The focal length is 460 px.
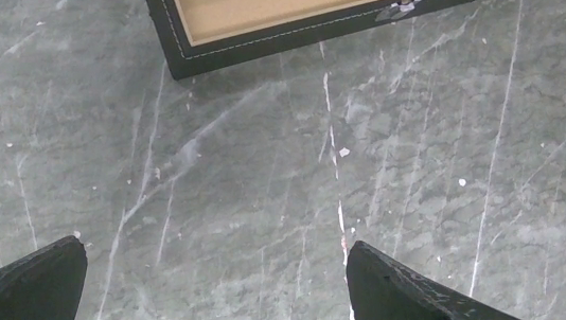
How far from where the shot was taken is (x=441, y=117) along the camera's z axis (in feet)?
1.327

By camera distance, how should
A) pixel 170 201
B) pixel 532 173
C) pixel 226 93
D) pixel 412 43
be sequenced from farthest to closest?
pixel 532 173, pixel 412 43, pixel 226 93, pixel 170 201

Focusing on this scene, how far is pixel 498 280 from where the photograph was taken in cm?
40.2

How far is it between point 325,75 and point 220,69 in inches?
3.32

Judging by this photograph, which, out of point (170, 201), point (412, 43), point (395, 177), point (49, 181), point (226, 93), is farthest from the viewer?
point (412, 43)

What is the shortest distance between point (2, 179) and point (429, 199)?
31.9cm

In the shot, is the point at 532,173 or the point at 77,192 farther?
the point at 532,173

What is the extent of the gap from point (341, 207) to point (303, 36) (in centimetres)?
12.9

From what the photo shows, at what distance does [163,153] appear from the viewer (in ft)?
1.024

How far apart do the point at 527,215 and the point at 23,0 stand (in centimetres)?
43.6

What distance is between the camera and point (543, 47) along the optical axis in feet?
1.509

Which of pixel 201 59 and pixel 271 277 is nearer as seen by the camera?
pixel 201 59

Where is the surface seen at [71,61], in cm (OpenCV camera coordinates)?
(-14.2, -6.6, 29.8)

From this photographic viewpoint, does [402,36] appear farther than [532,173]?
No

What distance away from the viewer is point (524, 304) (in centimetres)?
40.8

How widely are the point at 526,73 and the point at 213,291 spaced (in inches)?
13.58

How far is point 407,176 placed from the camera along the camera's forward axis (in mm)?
383

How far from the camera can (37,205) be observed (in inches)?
10.87

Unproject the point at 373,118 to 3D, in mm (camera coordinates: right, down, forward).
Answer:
(71, -33, 379)

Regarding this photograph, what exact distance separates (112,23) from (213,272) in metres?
0.187

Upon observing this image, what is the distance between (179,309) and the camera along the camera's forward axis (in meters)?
0.299

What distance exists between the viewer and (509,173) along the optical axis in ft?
1.387

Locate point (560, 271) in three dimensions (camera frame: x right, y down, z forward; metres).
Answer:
(0.246, 0.101, 0.428)
